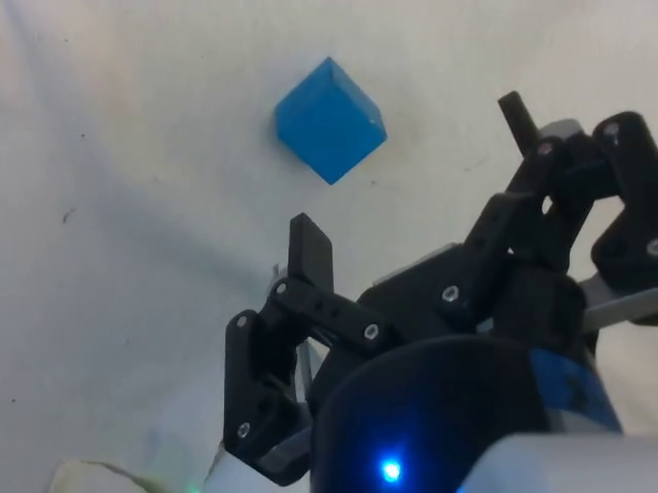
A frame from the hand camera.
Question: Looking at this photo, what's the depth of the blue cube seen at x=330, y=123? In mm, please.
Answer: 376 mm.

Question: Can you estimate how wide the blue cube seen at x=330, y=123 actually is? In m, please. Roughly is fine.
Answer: 0.06 m.

